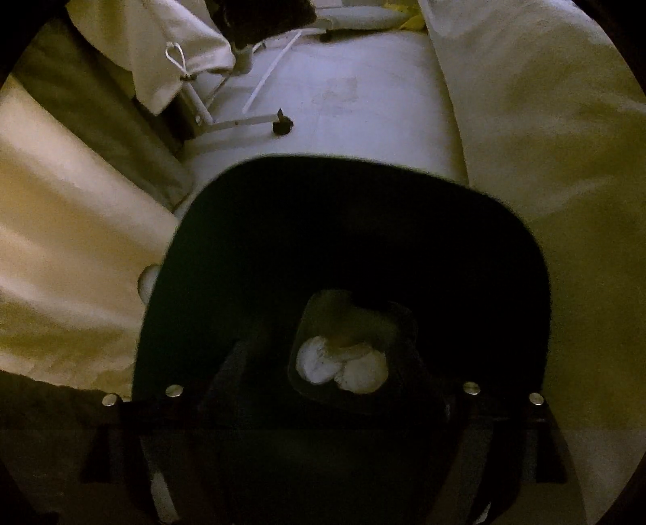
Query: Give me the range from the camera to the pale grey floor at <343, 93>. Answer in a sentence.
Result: The camera is 53.8 cm from the pale grey floor at <343, 93>.
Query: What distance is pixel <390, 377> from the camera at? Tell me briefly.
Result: Maybe 31.1 cm.
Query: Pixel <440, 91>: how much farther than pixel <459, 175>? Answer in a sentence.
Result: Pixel <440, 91> is 8.1 cm farther back.
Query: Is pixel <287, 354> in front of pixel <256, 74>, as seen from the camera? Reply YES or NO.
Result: YES
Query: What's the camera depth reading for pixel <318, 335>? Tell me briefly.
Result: Roughly 34.1 cm.
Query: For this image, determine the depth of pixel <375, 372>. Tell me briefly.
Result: Maybe 31.6 cm.
